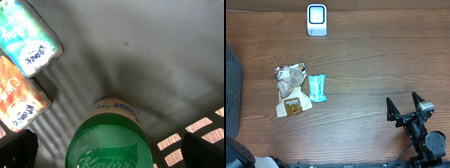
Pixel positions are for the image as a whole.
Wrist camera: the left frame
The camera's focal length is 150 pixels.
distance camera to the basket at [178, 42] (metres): 0.179
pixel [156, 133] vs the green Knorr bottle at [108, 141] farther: pixel [156, 133]
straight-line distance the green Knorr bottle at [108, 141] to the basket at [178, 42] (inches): 5.5
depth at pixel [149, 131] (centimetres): 19.1
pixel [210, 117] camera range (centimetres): 18.5
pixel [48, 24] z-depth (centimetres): 18.2
